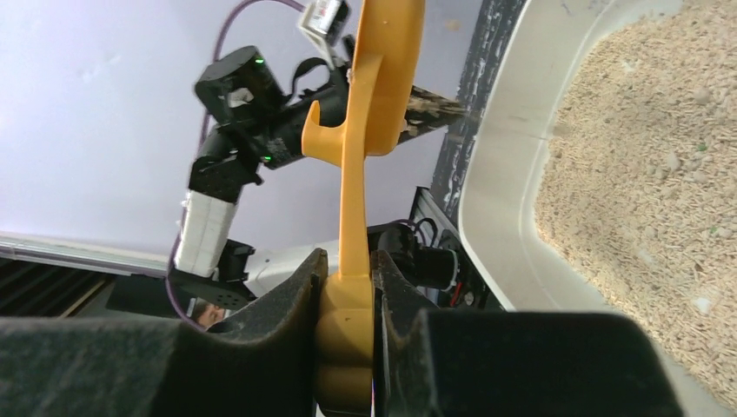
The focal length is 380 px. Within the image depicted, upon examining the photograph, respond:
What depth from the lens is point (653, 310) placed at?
0.248 meters

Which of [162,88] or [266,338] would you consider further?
[162,88]

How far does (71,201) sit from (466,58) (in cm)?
87.9

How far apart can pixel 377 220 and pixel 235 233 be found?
1.079 ft

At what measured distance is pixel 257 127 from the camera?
378 millimetres

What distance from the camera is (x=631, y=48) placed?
1.030ft

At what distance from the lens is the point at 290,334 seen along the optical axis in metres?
0.078

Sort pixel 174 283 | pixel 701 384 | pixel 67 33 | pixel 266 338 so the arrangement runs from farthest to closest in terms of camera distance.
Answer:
pixel 67 33 → pixel 174 283 → pixel 701 384 → pixel 266 338

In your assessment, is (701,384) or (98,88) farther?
(98,88)

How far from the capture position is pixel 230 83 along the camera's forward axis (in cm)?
33.7

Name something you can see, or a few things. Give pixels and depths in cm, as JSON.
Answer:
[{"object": "tray", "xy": [496, 174], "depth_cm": 41.0}, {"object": "handle", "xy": [352, 218], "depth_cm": 13.1}]

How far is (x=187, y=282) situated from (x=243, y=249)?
9.4cm

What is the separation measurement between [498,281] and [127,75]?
0.790 meters

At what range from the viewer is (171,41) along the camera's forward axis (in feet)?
2.366

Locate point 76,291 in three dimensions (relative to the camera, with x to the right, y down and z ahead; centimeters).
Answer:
(-242.8, 65.4, 308.4)

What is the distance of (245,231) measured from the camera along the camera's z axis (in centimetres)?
86.2

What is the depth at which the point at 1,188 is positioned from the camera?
2.576ft

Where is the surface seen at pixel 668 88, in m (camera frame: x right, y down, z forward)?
(0.213, -0.088, 0.265)
